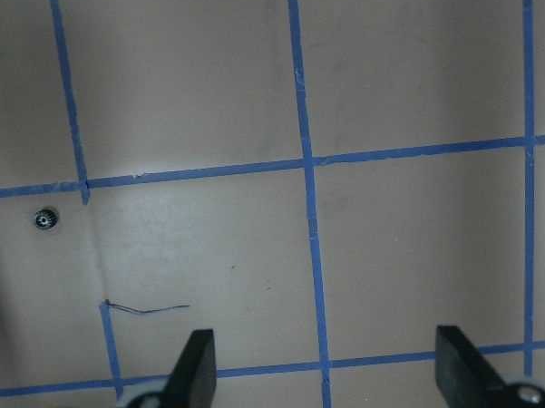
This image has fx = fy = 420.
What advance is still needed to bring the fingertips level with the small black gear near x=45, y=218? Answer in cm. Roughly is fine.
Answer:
30
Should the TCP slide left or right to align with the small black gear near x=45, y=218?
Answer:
left
